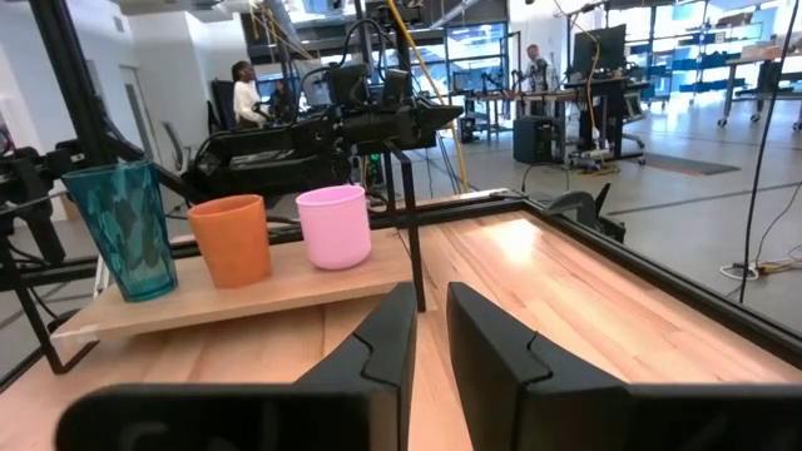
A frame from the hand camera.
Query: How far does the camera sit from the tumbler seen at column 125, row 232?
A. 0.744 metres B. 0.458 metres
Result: B. 0.458 metres
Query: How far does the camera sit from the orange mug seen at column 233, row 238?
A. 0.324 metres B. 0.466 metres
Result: B. 0.466 metres
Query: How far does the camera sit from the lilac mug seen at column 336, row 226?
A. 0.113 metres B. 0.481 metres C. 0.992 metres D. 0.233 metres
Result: B. 0.481 metres
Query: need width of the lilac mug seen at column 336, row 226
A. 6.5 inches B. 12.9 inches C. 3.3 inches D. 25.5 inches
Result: C. 3.3 inches
